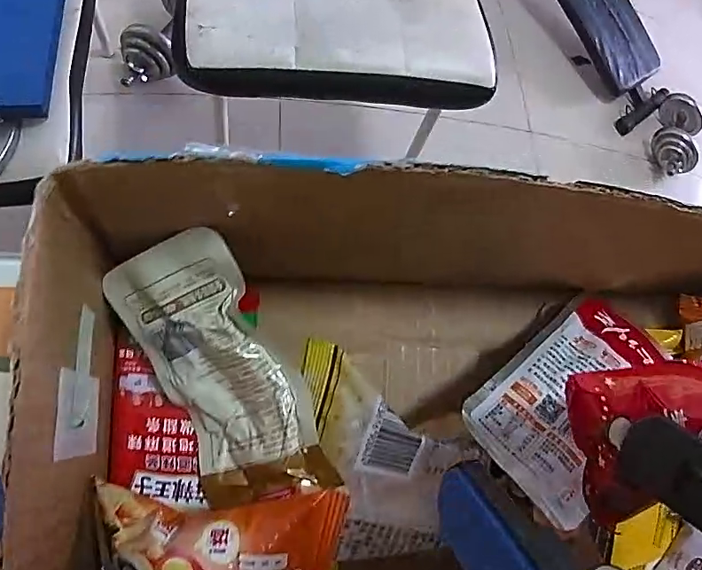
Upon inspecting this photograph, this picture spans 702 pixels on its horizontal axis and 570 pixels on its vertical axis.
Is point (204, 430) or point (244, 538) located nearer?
point (244, 538)

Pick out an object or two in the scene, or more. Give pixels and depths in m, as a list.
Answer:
- cardboard box (393, 219): 0.168 m
- grey pouch (206, 343): 0.177 m

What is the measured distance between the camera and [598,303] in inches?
9.82

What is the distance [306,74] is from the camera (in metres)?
0.608

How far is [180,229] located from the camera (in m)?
0.165

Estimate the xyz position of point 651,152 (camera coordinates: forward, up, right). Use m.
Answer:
(1.250, 0.342, 0.811)

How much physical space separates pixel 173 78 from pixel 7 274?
87.0cm

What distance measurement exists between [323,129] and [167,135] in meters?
0.299

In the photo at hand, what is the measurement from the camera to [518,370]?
0.689ft

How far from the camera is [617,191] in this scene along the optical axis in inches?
6.11

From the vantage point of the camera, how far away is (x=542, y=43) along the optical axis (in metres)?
1.248

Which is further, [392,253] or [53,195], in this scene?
[392,253]

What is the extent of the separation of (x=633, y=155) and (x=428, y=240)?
129.7 cm

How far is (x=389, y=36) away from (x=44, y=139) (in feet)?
1.410

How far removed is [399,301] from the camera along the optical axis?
23.9 centimetres

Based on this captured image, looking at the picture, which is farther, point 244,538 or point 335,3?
point 335,3

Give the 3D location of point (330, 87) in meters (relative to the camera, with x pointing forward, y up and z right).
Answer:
(0.627, 0.237, -0.017)

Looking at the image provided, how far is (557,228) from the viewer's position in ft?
0.587
